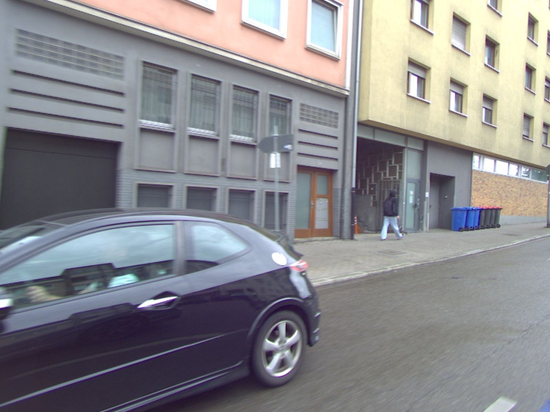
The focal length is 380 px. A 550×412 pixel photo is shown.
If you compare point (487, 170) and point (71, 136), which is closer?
point (71, 136)

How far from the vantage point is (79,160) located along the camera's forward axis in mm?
8182

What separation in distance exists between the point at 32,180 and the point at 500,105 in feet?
68.7

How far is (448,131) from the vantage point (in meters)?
16.6

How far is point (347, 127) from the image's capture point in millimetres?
13092

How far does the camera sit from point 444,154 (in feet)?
57.2

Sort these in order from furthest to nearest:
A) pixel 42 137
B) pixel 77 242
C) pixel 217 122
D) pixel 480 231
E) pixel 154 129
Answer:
1. pixel 480 231
2. pixel 217 122
3. pixel 154 129
4. pixel 42 137
5. pixel 77 242

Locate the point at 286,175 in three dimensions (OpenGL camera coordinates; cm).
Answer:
(34, 89, -1165)

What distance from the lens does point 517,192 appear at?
22.8m

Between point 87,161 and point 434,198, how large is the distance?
15576 millimetres

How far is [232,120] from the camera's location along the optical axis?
10.4 m

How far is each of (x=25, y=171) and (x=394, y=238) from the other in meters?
11.4

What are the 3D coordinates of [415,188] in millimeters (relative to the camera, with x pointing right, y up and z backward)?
(5879, 708, -16307)

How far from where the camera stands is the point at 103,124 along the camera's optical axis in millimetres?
8209

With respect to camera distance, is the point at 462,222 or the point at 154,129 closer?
the point at 154,129

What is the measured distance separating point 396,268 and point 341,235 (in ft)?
14.5

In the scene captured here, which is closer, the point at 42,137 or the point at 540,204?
the point at 42,137

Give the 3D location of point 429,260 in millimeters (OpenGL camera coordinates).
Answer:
(3977, -1344, -10049)

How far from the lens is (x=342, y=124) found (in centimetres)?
1312

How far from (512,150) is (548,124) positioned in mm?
6640

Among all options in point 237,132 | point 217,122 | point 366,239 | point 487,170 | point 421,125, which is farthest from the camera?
point 487,170

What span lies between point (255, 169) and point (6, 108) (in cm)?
596

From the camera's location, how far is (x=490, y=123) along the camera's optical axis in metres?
19.1
